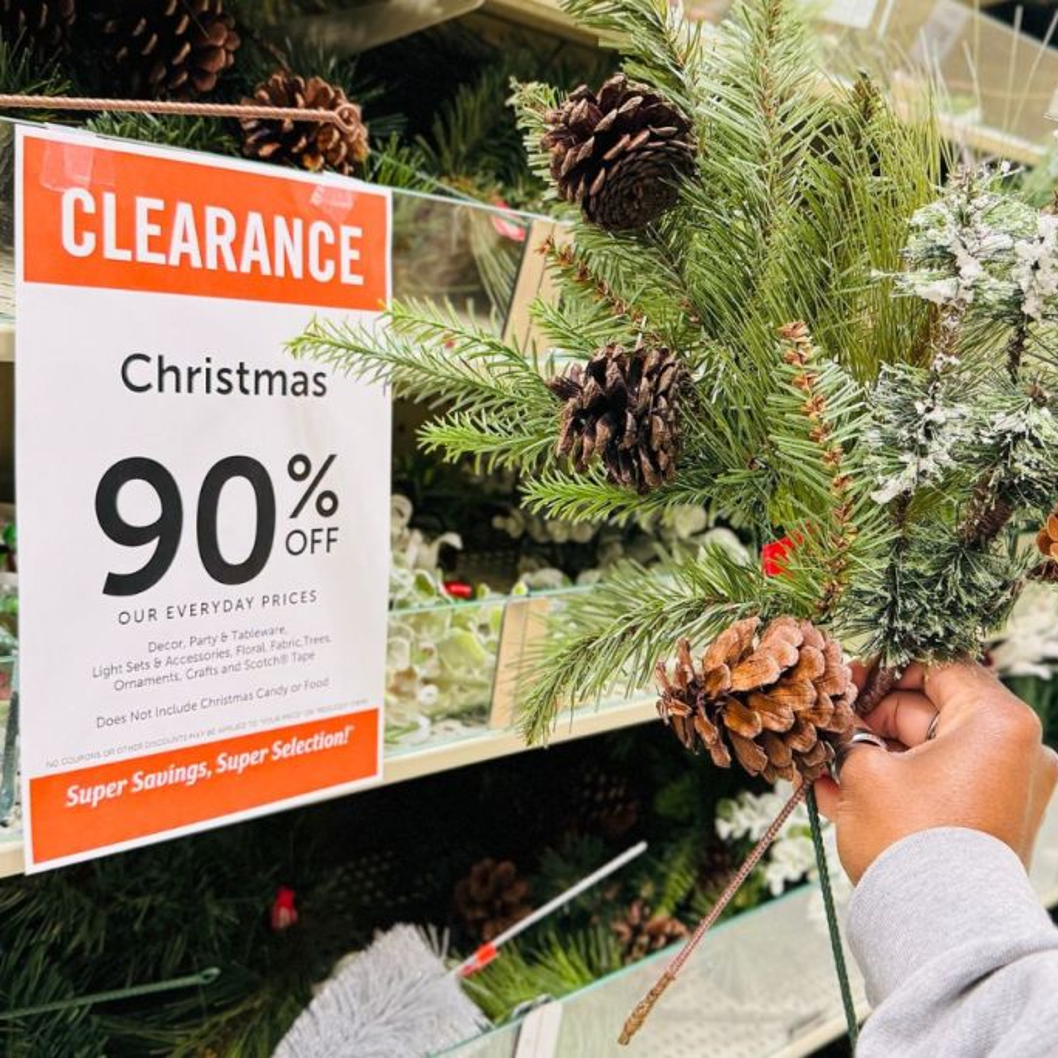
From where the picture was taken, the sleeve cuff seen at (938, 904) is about 565 millimetres away.
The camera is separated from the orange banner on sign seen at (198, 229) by 690 millimetres.
